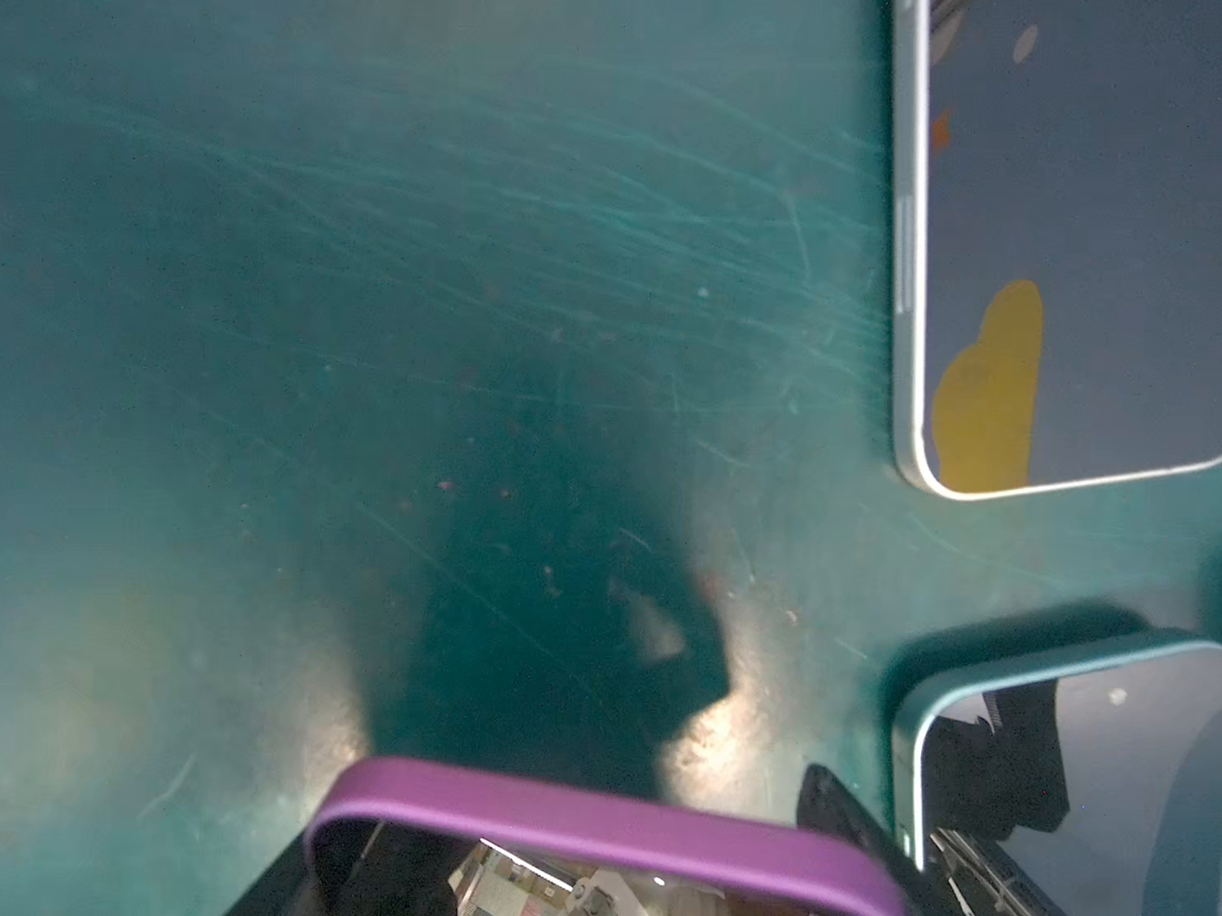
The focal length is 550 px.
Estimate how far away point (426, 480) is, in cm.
10.1
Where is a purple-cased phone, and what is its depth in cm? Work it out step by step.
Location: (781, 863)
Opposite edges: (316, 814), (874, 861)
Span in pixels = sqrt((874 - 316)**2 + (861 - 814)**2) = 560 px
Physical span ~ 6.9 cm
Distance from the camera = focal length * physical span / span in pixels = 550 * 6.9 / 560 = 6.8 cm
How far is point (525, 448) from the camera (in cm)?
10.1
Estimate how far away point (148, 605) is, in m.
0.099
